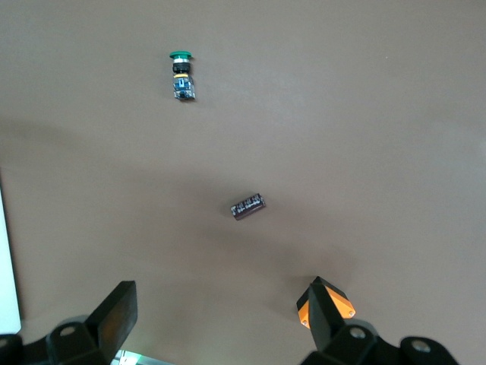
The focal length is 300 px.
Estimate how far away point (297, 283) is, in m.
0.599
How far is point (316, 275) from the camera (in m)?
0.595
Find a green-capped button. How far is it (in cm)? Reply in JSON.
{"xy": [180, 73], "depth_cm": 51.0}
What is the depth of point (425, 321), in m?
0.605
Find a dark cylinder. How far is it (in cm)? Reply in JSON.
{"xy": [247, 207], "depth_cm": 55.4}
